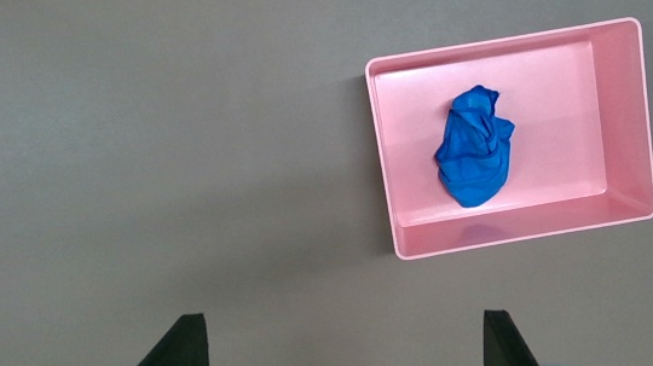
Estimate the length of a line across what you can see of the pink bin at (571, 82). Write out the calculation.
Physical span ≈ 33.4 cm
Edge pixels: (381, 160), (647, 117)
Span in pixels = √((647 − 381)² + (160 − 117)²) = 269 px
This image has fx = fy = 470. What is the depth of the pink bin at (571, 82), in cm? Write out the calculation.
Distance from the camera = focal length × physical span / span in pixels = 470 × 33.4 / 269 = 58.4 cm
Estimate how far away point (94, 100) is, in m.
0.63
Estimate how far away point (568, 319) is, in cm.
67.7
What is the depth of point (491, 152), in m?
0.61
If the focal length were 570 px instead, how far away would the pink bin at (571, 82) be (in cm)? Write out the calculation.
Distance from the camera = focal length × physical span / span in pixels = 570 × 33.4 / 269 = 70.8 cm
